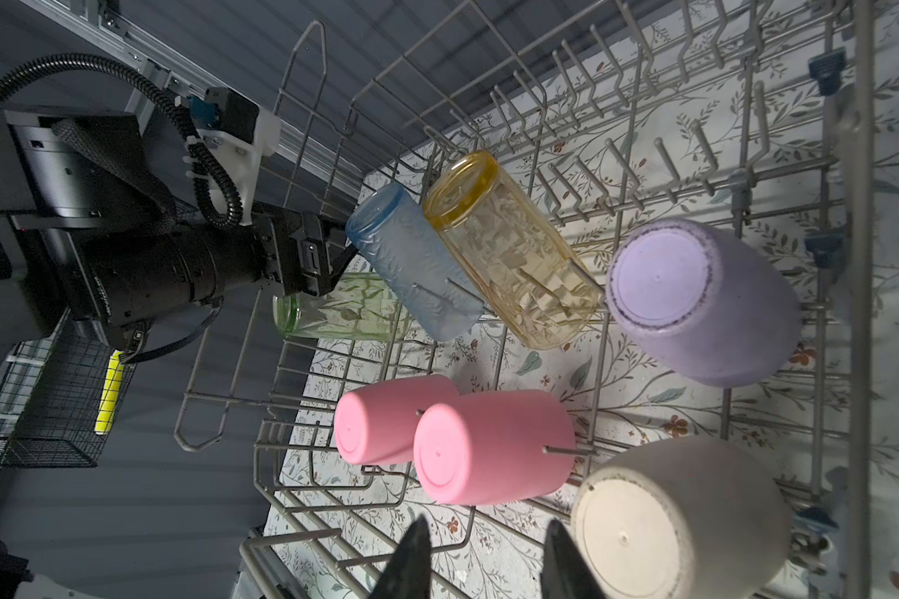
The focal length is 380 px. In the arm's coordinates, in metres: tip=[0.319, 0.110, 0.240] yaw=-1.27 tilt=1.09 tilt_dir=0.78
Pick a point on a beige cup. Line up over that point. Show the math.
Beige cup: at (677, 527)
Going straight down, the gripper lands at: (491, 541)
Gap right in the image: about 0.018 m
Gap up in the image: about 0.003 m
Image right, in the arm's axes = (cos(yaw), sin(yaw)) = (cos(-1.27), sin(-1.27)) = (0.296, -0.955)
Image up, in the arm's axes = (-sin(yaw), cos(yaw)) = (0.955, 0.296)
Move = gap right * image right + gap up * image up = 0.018 * (0.296, -0.955) + 0.003 * (0.955, 0.296) = (0.008, -0.016) m
Goal = tip + move = (0.319, 0.110) + (0.008, -0.016) = (0.327, 0.094) m
Length of the move = sqrt(0.008^2 + (-0.016)^2) = 0.018 m
Lined up already (within 0.02 m)? 0.018 < 0.02, so yes
